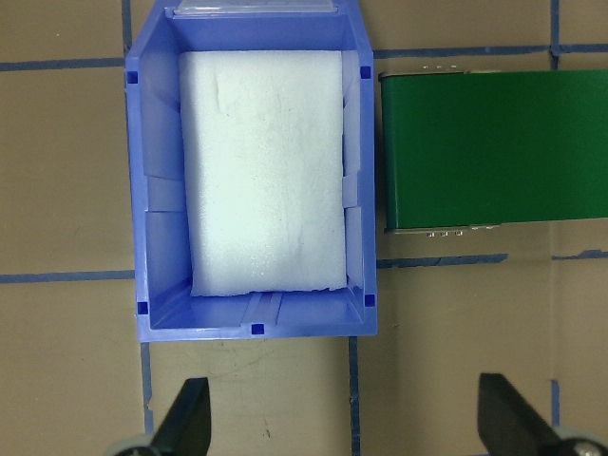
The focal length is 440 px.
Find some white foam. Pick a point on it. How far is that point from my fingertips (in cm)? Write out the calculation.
Where the fingertips would meet: pixel (340, 387), depth: about 16.0 cm
White foam: pixel (262, 109), depth: about 46.8 cm
Ahead = object depth - fingertip depth = 46.8 - 16.0 = 30.8 cm
Right of the fingertips: about -5.9 cm
Down from the fingertips: about -18.5 cm
Total distance = sqrt(ahead^2 + right^2 + down^2) = sqrt(30.8^2 + (-5.9)^2 + (-18.5)^2) = 36.4 cm
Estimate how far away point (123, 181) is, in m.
0.500
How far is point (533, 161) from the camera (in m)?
0.439
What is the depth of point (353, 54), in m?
0.389
